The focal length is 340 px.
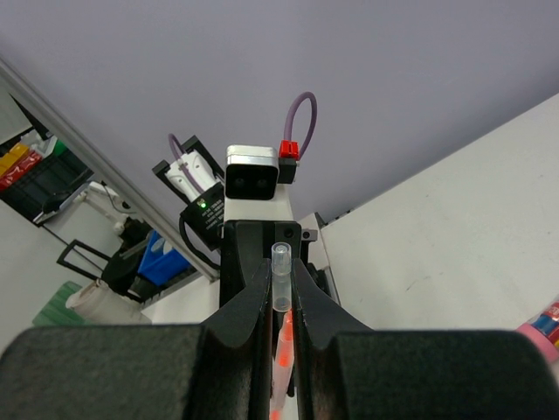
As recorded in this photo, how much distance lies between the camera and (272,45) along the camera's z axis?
62.7cm

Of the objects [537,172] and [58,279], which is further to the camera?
[58,279]

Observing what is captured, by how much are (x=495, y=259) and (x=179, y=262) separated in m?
0.881

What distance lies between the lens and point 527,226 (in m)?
0.503

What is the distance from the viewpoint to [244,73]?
650 mm

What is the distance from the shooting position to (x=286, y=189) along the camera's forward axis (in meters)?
0.297

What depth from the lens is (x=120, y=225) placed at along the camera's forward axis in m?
1.434

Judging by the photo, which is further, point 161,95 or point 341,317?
point 161,95

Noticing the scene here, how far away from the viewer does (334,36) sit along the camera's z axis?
0.628 m

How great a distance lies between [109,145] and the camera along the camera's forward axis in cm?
70.2

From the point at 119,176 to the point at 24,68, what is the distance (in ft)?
0.801

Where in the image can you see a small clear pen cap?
(280, 254)

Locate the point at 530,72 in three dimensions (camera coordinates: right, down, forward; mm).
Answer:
(496, -290, 689)

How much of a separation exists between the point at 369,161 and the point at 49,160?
9.301 ft

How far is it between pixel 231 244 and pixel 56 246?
273.1 centimetres

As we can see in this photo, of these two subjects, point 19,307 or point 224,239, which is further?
point 19,307

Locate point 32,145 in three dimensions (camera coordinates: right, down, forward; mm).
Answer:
(-1980, -543, 2648)

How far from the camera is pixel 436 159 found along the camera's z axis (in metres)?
0.778
